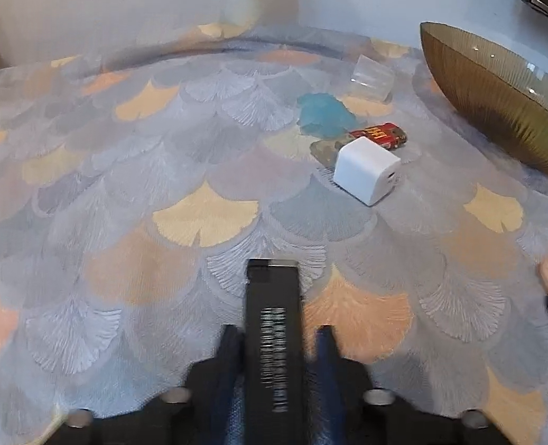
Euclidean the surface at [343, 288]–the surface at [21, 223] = 20 centimetres
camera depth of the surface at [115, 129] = 23 centimetres
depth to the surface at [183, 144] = 21 centimetres
